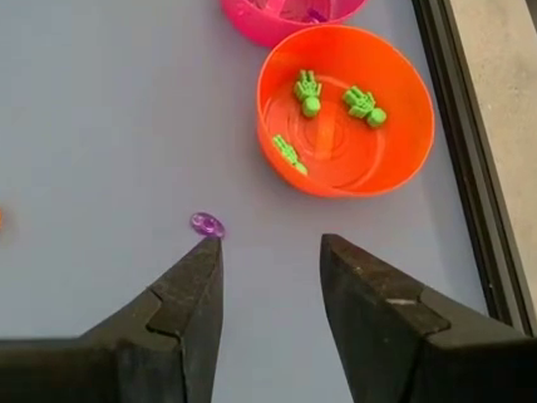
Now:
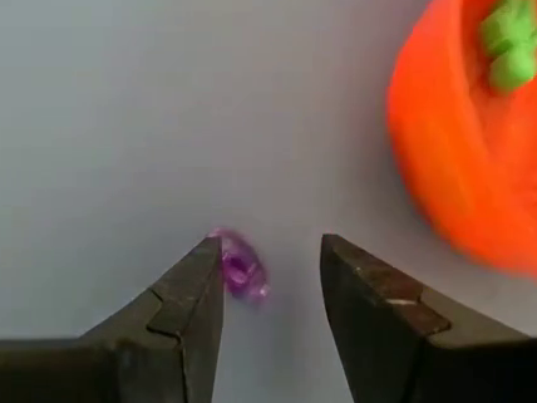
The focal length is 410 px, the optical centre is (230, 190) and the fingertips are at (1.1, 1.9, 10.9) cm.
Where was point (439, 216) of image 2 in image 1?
[290, 182]
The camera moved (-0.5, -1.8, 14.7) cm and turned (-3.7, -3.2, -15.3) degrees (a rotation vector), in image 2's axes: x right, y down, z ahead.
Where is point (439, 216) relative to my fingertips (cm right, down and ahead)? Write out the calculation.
Match in image 1: (290, 182)
Lens distortion: small
Without the rotation = (290, 182) rotated by (3.7, 3.2, 15.3) degrees = (317, 175)
Disparity in x = 317 - 439 = -122 px
Pixels from centre = 317 - 230 = 87 px
Depth = (focal length · move right - pixels from centre · move ahead) / disparity = (410 · (-0.5) - 87 · 14.7) / (-122) = (-205 - 1278.9) / (-122) = -1483.9 / (-122) = 12.2 cm
Right of the camera = (x - centre x) · depth / focal length = (439 - 230) · 12.2 / 410 = 6.2 cm
Down from the camera = (y - centre y) · depth / focal length = (216 - 190) · 12.2 / 410 = 0.8 cm
Offset = (right, down, depth) - fingertips = (6.2, 0.8, 12.2) - (1.1, 1.9, 10.9) = (5.1, -1.1, 1.3) cm
Is that point where the fingertips would close? no
